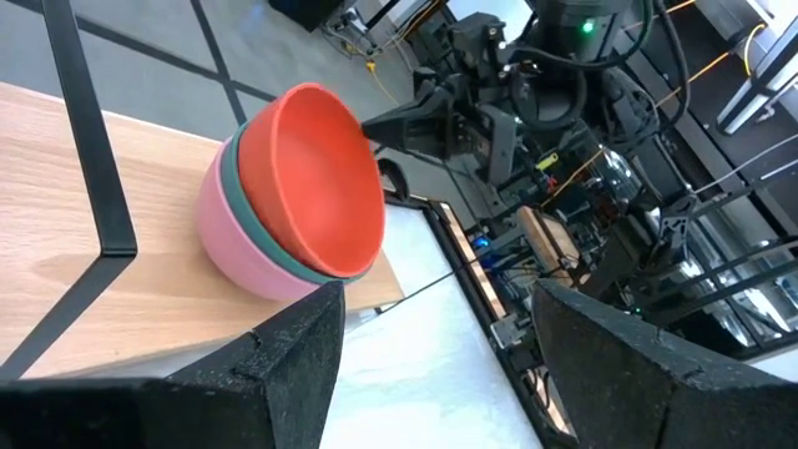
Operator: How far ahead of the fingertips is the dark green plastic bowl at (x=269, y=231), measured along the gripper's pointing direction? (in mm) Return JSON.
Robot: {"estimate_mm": 109}
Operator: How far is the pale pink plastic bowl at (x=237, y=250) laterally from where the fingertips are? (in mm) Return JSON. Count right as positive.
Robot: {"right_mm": -105}
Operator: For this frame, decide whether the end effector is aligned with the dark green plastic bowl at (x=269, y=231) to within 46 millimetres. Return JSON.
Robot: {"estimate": false}
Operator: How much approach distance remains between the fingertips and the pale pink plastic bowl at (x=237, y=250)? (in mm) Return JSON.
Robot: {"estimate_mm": 114}
